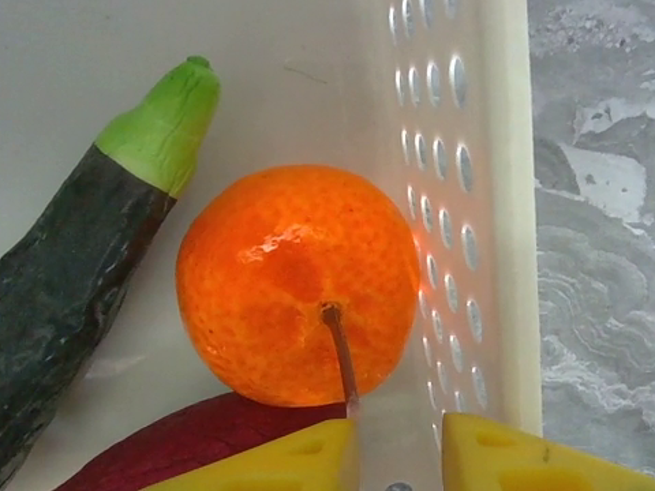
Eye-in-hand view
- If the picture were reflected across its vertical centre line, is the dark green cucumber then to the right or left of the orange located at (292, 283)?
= right
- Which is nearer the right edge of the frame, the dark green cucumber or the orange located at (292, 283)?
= the orange
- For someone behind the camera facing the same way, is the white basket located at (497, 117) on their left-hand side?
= no
